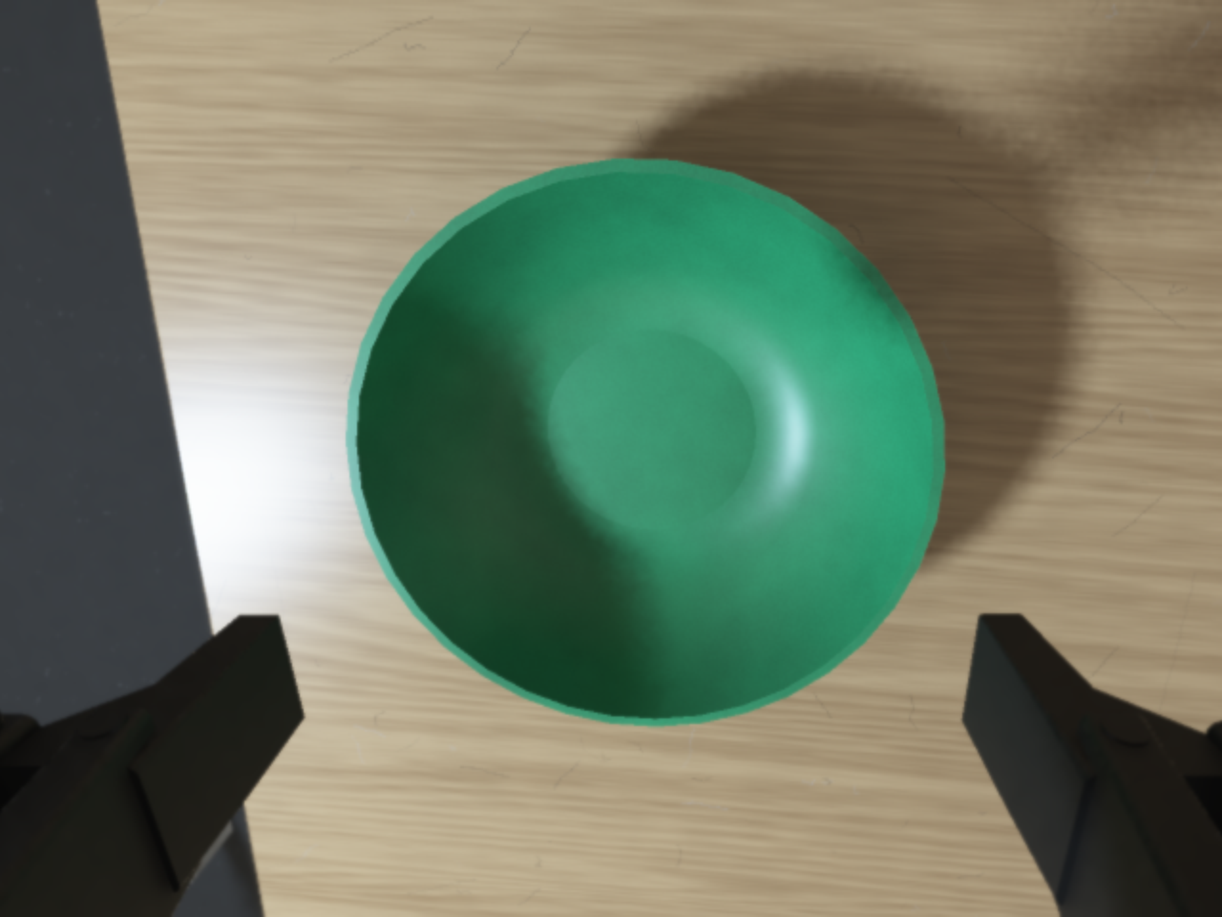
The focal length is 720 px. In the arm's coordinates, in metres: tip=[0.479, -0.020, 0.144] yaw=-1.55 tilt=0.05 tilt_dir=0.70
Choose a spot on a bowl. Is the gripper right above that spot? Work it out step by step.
Bowl: pixel (646, 442)
Going straight down, the gripper lands at: (672, 421)
Offset right in the picture: about -0.008 m
Offset up in the picture: about -0.007 m
Picture right, in the arm's axes = (cos(yaw), sin(yaw)) = (cos(-1.55), sin(-1.55)) = (0.021, -1.000)
Picture up, in the arm's axes = (-sin(yaw), cos(yaw)) = (1.000, 0.021)
Move = offset right * picture right + offset up * picture up = -0.008 * (0.021, -1.000) + (-0.007) * (1.000, 0.021) = (-0.007, 0.008) m
Goal = tip + move = (0.479, -0.020) + (-0.007, 0.008) = (0.472, -0.012) m
Distance to move = sqrt((-0.007)^2 + 0.008^2) = 0.011 m
Lined up (within 0.02 m)? 0.011 < 0.02, so yes
